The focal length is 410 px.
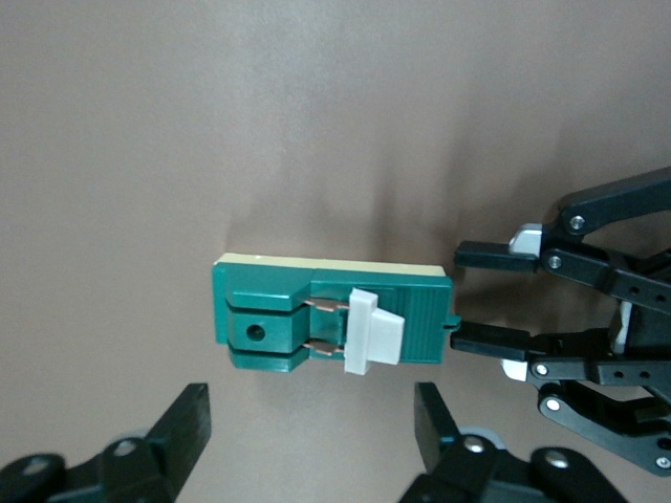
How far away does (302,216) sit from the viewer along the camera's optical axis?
0.21 metres

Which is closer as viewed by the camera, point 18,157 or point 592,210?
point 592,210

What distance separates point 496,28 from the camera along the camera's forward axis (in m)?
0.18

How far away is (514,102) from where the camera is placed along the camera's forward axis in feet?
0.61

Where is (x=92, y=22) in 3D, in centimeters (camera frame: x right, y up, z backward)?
(-11.8, 11.1, -19.3)

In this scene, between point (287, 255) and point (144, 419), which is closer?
point (287, 255)

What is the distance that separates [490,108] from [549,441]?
0.639 feet

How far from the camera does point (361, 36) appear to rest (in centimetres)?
18.5

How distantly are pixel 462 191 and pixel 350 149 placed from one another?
0.194ft

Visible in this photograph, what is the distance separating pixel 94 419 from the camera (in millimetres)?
263

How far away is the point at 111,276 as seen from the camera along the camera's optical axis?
9.10 inches

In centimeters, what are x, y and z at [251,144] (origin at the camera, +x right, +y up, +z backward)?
(-4.4, 5.5, -20.3)

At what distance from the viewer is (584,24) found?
17.6cm

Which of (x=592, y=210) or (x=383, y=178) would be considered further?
(x=383, y=178)

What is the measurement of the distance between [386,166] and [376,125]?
0.02 meters

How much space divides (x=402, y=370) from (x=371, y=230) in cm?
8.5

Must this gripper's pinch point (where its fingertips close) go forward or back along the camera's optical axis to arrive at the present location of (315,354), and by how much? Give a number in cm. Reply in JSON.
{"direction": "forward", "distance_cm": 3.4}

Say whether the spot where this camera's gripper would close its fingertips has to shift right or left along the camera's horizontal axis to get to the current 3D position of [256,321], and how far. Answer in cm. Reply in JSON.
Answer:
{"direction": "left", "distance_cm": 2.5}

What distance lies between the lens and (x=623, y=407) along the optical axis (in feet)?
0.59

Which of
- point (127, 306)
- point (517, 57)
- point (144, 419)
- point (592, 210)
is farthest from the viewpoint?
point (144, 419)

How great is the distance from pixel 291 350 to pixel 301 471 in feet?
0.40

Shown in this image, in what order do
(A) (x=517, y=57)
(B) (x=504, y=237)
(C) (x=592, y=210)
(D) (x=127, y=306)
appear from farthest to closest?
(D) (x=127, y=306) → (B) (x=504, y=237) → (A) (x=517, y=57) → (C) (x=592, y=210)

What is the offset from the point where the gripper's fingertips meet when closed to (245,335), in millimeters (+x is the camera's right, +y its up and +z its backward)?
(-31, 23, -18)

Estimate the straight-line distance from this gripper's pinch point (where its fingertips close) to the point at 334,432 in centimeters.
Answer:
9.9

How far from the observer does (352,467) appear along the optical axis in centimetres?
25.6

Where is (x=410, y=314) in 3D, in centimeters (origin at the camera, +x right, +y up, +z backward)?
(3.4, -2.9, -19.1)

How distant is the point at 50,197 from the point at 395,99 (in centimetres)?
19.2
